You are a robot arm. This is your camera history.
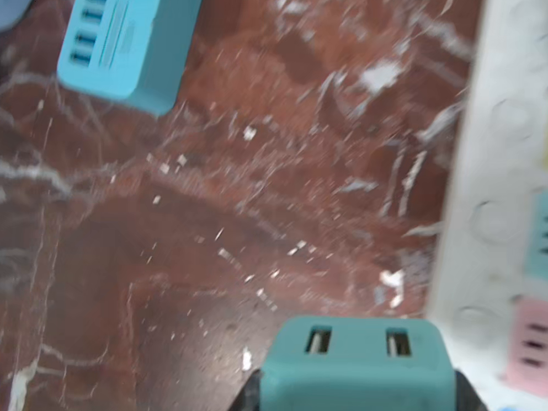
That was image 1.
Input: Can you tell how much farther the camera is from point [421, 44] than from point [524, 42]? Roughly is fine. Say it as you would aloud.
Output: forty-four millimetres
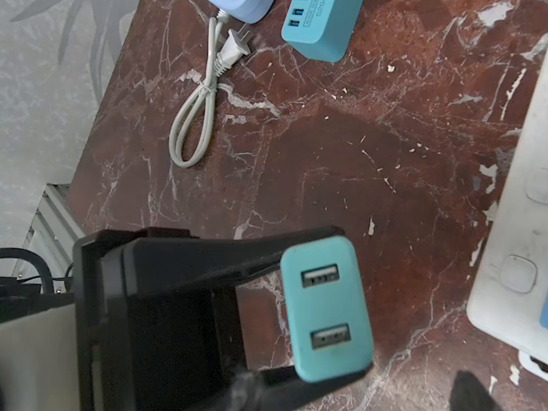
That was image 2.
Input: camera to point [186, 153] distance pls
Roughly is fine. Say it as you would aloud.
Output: four hundred forty-three millimetres
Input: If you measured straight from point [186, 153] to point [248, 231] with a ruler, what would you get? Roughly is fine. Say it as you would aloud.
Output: one hundred forty millimetres
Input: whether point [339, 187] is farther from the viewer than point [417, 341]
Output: yes
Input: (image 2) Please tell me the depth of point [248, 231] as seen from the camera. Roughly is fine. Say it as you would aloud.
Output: three hundred fifty-one millimetres
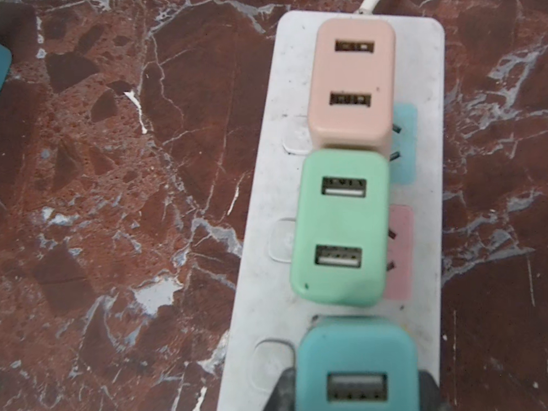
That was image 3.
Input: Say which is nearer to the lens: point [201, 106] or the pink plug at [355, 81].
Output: the pink plug at [355, 81]
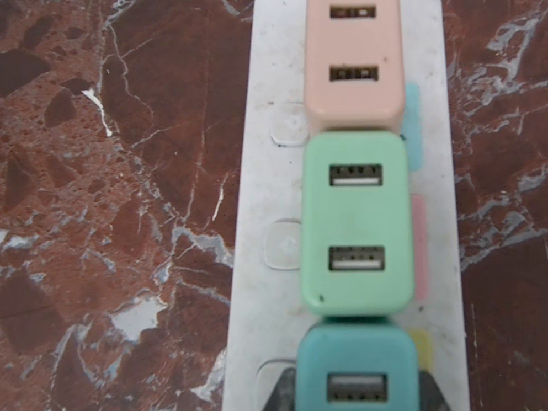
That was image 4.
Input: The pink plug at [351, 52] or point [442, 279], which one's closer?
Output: the pink plug at [351, 52]
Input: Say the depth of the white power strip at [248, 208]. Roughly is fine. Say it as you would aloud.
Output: one hundred thirty-eight millimetres
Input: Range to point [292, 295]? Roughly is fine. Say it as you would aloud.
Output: one hundred twenty-nine millimetres
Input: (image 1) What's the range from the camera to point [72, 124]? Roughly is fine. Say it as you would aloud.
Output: two hundred fifty-five millimetres
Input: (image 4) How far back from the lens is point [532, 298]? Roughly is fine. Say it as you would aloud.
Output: one hundred thirty-eight millimetres
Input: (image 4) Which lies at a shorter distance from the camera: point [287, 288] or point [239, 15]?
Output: point [287, 288]
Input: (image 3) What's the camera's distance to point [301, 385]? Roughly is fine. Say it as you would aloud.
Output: eighty millimetres
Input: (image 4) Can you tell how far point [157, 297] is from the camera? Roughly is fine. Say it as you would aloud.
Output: one hundred seventy-one millimetres
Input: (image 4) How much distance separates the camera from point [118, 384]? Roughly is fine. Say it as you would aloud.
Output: one hundred sixty-seven millimetres
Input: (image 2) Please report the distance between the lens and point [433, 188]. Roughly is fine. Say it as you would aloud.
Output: two hundred thirty-one millimetres
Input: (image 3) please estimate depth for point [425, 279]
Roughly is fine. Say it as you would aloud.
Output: one hundred thirty-five millimetres
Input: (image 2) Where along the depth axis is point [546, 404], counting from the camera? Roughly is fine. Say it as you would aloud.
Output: one hundred seventy-three millimetres
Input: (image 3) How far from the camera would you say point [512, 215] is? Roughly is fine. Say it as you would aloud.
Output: one hundred fifty-eight millimetres
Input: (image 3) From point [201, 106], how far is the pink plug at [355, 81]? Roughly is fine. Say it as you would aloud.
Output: one hundred eighteen millimetres
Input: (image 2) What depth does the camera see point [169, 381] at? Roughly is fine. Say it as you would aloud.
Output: one hundred sixty-one millimetres
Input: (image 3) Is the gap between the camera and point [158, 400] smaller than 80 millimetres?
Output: no
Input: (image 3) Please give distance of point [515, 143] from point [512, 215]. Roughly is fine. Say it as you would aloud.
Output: thirty-four millimetres
